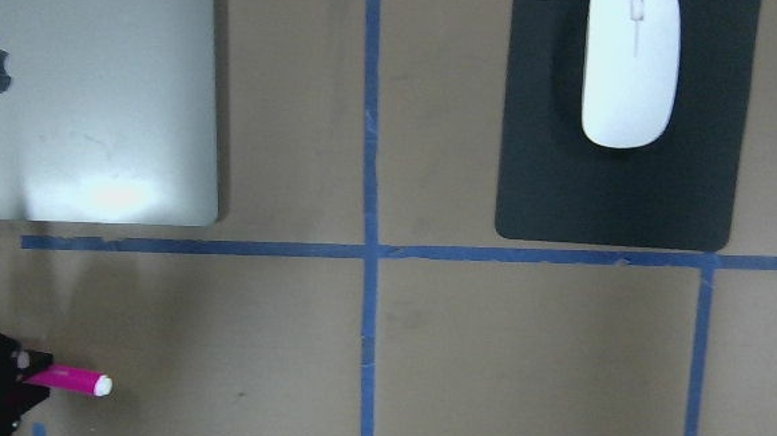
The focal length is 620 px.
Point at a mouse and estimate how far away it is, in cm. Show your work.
Pixel: (633, 19)
Edge pixels: (584, 55), (678, 62)
Size in pixels = sqrt((678 - 584)^2 + (62 - 55)^2) = 94 px
Actual size: about 6.0 cm
Distance = focal length * actual size / size in pixels = 620 * 6.0 / 94 = 39.6 cm
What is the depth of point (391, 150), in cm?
42.6
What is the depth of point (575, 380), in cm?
45.1
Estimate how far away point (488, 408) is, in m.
0.456
